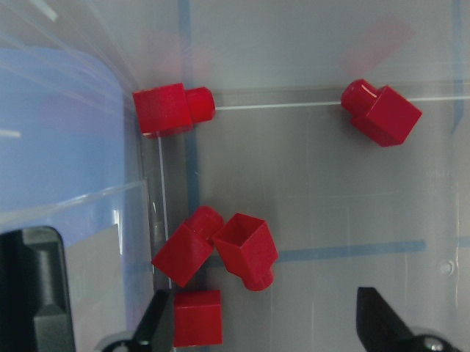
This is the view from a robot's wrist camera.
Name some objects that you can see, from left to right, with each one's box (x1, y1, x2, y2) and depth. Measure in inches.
- clear plastic bin: [0, 0, 470, 352]; 11.8 in
- red plastic block: [133, 84, 215, 139]; 9.8 in
- red plastic block: [152, 206, 223, 287]; 9.9 in
- red plastic block: [173, 290, 223, 347]; 10.0 in
- red plastic block: [213, 213, 278, 291]; 9.3 in
- red plastic block: [341, 79, 422, 147]; 10.5 in

